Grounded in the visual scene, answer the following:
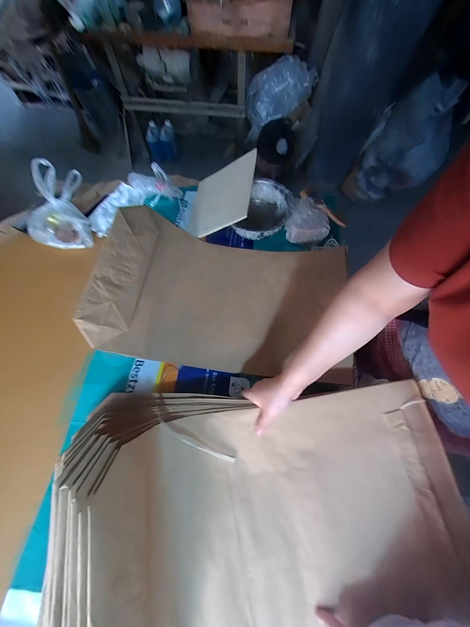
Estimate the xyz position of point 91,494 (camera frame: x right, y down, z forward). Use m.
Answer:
(-0.189, 0.237, 0.271)

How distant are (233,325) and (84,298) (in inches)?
12.93

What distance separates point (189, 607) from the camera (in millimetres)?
346

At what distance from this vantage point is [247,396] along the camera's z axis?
406mm

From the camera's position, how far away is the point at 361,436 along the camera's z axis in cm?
36.7

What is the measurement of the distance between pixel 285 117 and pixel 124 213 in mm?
1991

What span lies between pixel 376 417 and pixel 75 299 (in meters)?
0.851

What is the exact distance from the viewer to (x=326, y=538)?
13.90 inches

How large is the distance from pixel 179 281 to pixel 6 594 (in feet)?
2.235

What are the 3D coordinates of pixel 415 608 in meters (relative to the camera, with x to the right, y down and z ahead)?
(0.272, 0.444, 0.311)

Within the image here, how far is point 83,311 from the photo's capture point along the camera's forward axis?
40.5 cm

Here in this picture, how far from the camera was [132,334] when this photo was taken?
1.504 ft

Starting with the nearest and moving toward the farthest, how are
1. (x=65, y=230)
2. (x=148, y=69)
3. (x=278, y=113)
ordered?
(x=65, y=230) < (x=148, y=69) < (x=278, y=113)

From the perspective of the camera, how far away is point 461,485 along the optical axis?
0.980 metres

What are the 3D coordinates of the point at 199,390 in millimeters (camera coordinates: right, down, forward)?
(-87, 189, 509)

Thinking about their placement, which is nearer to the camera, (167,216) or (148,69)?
(167,216)

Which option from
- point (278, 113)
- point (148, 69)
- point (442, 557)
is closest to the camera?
point (442, 557)

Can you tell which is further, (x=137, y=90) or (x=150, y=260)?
(x=137, y=90)

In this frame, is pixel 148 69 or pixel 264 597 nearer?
pixel 264 597

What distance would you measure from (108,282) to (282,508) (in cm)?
55.7

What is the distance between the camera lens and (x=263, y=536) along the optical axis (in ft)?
1.223

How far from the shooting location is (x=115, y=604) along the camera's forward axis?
10.33 inches

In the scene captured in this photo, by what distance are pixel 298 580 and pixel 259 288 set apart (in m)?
0.572
